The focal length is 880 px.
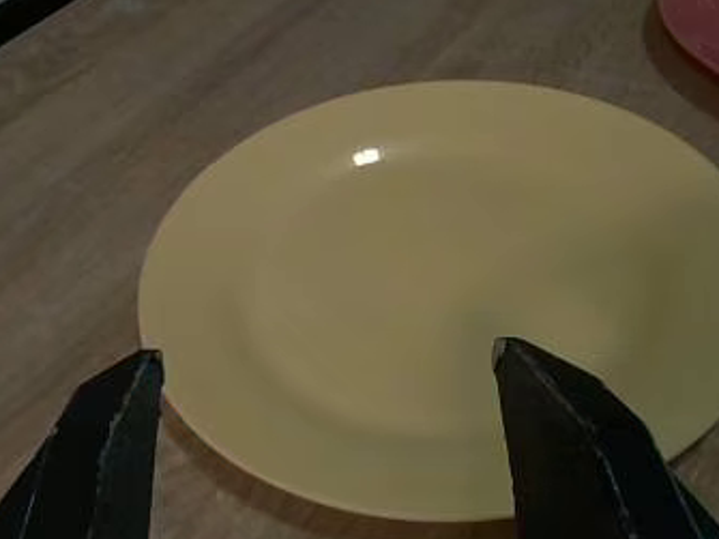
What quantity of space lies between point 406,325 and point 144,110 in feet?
0.656

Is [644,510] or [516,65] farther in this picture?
[516,65]

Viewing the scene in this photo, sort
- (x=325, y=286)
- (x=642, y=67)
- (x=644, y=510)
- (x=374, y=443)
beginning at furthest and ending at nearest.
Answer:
(x=642, y=67) > (x=325, y=286) > (x=374, y=443) > (x=644, y=510)

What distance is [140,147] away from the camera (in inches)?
16.15

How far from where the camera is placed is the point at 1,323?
0.334 metres

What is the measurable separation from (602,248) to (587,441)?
0.247m

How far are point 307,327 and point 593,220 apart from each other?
112 millimetres

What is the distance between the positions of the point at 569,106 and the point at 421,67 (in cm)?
9.1

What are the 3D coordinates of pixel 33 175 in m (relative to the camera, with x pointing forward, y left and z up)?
(0.404, 0.156, 0.045)

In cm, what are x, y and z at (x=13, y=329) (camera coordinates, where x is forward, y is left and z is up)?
(33.1, 13.5, -2.3)

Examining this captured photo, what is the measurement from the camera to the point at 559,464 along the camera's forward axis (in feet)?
0.298

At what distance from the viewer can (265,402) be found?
0.284 meters

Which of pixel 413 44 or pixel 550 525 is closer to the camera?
pixel 550 525

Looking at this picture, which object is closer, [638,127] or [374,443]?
[374,443]

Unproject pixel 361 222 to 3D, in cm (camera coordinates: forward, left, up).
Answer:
(35.1, 0.0, 1.9)

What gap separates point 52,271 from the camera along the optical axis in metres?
0.353

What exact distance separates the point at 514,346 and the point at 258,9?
42.5 centimetres

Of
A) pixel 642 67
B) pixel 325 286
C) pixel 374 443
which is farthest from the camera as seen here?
pixel 642 67

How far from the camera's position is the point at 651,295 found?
0.302m

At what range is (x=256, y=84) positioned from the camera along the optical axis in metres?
0.438

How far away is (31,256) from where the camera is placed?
361 mm

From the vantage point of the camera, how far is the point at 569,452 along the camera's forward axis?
3.50 inches

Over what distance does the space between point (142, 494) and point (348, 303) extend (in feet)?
0.747
